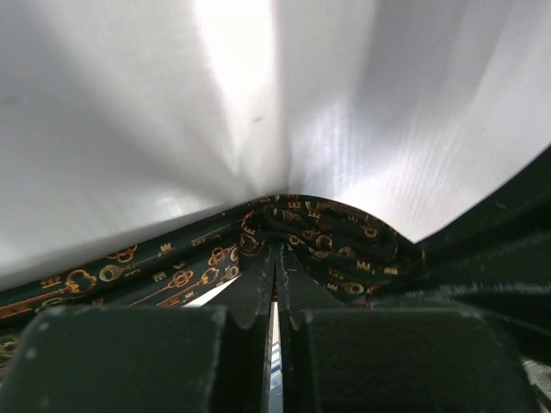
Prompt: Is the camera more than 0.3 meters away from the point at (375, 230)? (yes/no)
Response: No

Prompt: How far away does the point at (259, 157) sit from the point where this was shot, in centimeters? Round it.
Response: 13 centimeters

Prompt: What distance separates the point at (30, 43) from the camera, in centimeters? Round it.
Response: 7 centimeters

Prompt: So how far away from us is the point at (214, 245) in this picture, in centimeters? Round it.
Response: 14 centimeters

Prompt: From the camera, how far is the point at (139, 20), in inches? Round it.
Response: 3 inches

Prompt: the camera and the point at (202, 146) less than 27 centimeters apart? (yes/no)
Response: Yes

